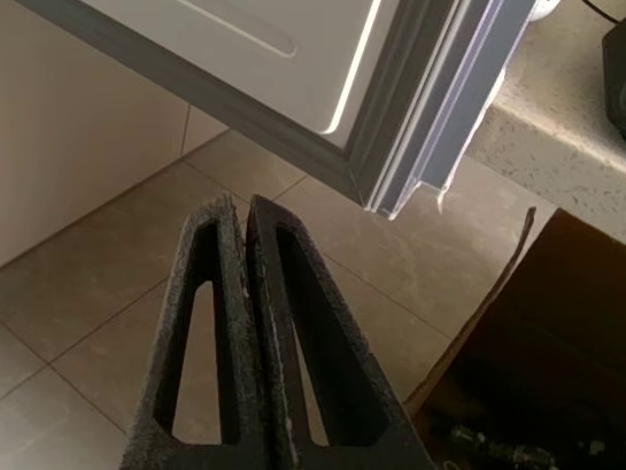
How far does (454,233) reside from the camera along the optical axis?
1.626m

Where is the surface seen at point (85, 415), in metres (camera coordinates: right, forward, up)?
(-0.363, 1.139, -0.293)

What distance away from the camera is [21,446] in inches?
42.37

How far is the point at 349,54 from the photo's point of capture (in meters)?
0.411

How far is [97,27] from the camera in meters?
0.480

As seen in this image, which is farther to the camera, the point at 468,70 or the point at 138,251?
the point at 138,251

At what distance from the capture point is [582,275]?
130.4 centimetres

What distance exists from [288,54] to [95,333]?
942 millimetres

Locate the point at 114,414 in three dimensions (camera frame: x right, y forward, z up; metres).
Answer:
(-0.318, 1.150, -0.292)

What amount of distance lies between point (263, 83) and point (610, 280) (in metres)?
0.997

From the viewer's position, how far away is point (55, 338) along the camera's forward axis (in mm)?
1227

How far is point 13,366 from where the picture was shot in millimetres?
1168

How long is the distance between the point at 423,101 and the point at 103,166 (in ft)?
3.361

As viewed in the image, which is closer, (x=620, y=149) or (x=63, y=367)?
(x=620, y=149)

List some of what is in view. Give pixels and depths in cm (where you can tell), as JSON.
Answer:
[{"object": "counter", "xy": [601, 174], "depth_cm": 46.5}, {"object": "open cardboard box", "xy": [601, 402]}]

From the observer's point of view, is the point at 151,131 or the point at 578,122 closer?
the point at 578,122

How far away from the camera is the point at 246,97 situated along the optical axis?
0.454 metres

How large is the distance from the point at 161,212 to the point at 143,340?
32.6cm
